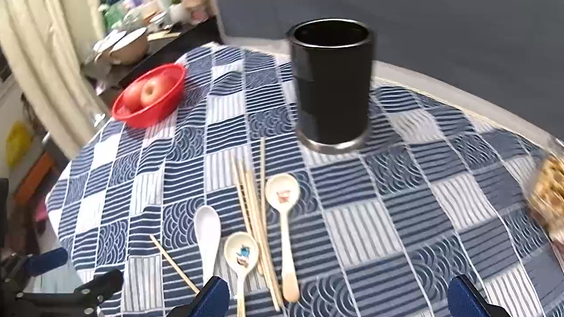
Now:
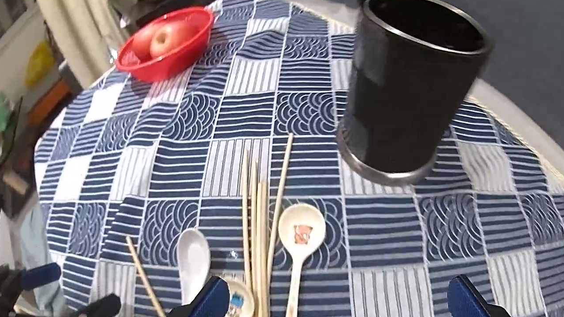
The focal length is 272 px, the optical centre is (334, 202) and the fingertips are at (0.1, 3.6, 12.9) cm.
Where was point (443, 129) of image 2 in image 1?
[366, 103]
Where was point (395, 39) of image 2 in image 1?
[313, 50]
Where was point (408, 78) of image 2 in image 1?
[328, 71]
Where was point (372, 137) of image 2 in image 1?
[318, 121]
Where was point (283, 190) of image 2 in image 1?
[265, 174]
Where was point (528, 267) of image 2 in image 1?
[470, 186]
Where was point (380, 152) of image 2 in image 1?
[325, 130]
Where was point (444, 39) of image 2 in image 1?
[344, 40]
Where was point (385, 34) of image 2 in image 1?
[306, 49]
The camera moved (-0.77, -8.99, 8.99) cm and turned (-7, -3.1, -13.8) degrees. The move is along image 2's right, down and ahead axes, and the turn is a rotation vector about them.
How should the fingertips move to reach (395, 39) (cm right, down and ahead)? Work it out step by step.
Same point in image 1: (313, 50)
Lens distortion: too large to triangulate
Estimated depth: about 14.8 cm
Right of the camera: about 3.9 cm
Down from the camera: about -10.4 cm
From the fingertips = (right, down, depth) - fingertips = (3.9, -10.4, 14.8) - (0.1, 3.6, 12.9) = (3.8, -14.0, 1.9) cm
If I closed now, would that point be between the fingertips? no
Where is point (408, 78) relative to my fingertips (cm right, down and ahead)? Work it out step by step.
Same point in image 1: (328, 71)
Lens distortion: too large to triangulate
Estimated depth: about 16.9 cm
Right of the camera: about 5.1 cm
Down from the camera: about -8.6 cm
From the fingertips = (right, down, depth) - fingertips = (5.1, -8.6, 16.9) - (0.1, 3.6, 12.9) = (5.0, -12.2, 4.0) cm
If I closed now, would that point be between the fingertips? no
